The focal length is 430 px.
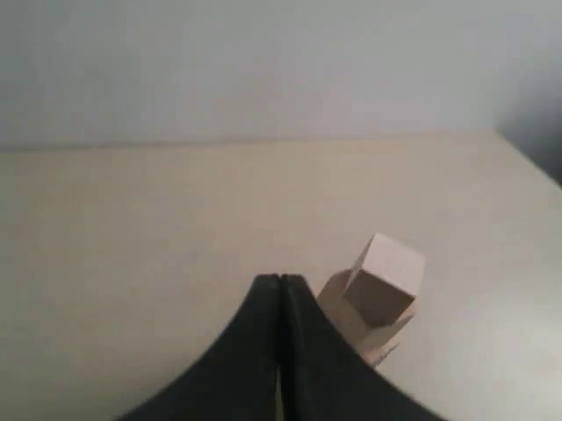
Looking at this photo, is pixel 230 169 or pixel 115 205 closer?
pixel 115 205

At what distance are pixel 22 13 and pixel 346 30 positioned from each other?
0.435m

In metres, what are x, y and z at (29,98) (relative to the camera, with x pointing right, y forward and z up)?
(-0.325, 0.568, 0.120)

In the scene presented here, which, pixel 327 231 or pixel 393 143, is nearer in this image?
pixel 327 231

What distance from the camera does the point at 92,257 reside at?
1.685 feet

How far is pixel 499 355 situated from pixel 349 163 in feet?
1.285

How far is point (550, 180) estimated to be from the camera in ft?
3.087

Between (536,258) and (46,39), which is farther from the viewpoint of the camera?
(536,258)

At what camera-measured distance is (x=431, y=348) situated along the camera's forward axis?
533 mm

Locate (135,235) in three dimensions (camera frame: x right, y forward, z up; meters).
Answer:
(-0.183, 0.554, -0.057)

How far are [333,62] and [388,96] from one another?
16.3 cm

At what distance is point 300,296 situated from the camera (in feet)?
0.335

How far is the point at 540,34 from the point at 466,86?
0.527ft

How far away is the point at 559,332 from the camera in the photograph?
23.85 inches

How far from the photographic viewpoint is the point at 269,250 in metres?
0.590

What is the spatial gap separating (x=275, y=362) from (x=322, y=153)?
2.416 feet

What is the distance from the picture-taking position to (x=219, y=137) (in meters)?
0.732

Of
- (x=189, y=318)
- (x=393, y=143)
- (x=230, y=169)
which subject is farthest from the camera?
(x=393, y=143)

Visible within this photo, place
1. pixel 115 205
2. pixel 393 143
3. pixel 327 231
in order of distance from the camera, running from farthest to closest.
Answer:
pixel 393 143, pixel 327 231, pixel 115 205

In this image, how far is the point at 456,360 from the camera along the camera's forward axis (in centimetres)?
52.8

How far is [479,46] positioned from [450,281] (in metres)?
0.453

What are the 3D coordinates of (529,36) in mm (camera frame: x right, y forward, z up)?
(480, 836, 297)

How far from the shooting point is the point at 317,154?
2.631ft
